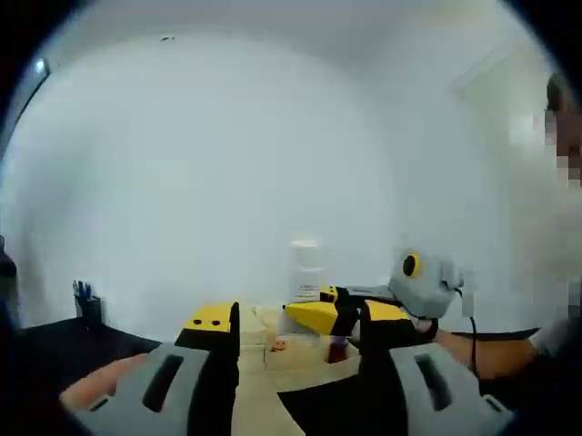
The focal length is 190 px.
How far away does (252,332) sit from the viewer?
27.8cm

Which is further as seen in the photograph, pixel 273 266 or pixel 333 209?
pixel 333 209

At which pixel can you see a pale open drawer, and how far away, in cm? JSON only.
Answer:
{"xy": [296, 361], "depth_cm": 34.5}

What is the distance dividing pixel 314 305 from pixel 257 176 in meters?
0.519

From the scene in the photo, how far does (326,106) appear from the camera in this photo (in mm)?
835

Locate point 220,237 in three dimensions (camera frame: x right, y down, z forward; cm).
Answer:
(-21.1, 5.5, 51.9)

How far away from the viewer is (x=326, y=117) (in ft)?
2.664

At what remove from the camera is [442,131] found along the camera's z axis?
20.23 inches

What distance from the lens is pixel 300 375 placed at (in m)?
0.277

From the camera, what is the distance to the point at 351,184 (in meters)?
0.750

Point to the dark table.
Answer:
(65, 341)

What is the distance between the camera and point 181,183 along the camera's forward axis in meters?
0.514

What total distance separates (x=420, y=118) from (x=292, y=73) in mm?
703

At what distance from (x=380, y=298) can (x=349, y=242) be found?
1.615ft

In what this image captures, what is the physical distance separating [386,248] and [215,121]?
2.782 ft

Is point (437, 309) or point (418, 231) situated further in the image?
point (418, 231)

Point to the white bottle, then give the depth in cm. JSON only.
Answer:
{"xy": [306, 265], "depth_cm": 16.6}

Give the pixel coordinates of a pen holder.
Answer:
[87,307]

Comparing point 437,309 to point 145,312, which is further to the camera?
point 145,312

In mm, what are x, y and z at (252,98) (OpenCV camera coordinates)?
(-182, -513, 697)

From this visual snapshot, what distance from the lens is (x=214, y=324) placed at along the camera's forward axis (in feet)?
0.250
